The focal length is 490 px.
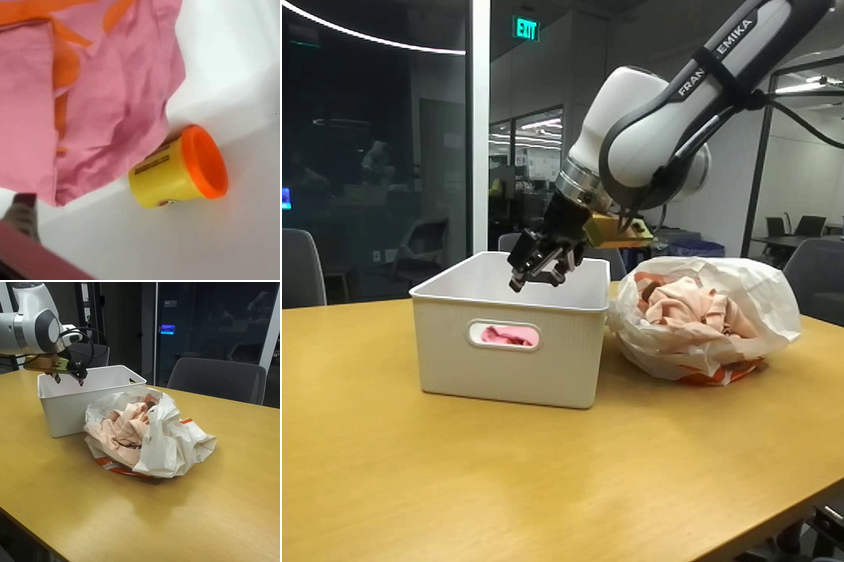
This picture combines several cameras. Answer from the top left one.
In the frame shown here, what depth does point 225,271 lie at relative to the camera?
325 mm

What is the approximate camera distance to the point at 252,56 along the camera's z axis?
0.318m

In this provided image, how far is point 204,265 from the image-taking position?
0.334 m

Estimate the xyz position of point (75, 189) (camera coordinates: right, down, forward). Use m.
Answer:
(-0.047, 0.036, 0.351)

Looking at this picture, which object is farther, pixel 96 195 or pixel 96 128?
pixel 96 195

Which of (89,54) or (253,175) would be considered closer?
(89,54)

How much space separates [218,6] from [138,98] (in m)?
0.070

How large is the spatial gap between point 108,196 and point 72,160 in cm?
6.8

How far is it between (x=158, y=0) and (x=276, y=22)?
0.084 metres

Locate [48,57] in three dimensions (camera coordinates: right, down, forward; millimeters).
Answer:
(-49, -44, 259)

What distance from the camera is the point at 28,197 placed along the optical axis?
148mm

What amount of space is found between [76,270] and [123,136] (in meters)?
0.230

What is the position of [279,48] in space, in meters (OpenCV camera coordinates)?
(0.084, -0.057, 0.316)

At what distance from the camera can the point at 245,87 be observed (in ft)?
1.104

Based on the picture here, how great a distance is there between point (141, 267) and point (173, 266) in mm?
24

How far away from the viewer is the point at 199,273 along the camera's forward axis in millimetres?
332

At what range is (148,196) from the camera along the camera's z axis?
34.9cm

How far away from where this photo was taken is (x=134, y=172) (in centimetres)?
34.9

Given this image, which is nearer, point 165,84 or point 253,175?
point 165,84

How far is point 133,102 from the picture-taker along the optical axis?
309 millimetres
